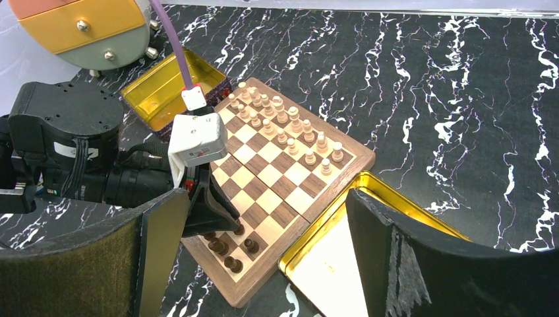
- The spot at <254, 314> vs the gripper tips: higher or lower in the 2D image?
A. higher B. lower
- B
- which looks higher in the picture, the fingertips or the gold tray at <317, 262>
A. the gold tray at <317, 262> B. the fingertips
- B
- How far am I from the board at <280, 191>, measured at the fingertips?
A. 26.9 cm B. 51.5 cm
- A
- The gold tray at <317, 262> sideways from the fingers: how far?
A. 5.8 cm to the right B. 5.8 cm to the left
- A
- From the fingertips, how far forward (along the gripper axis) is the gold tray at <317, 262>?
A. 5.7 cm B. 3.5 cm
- A
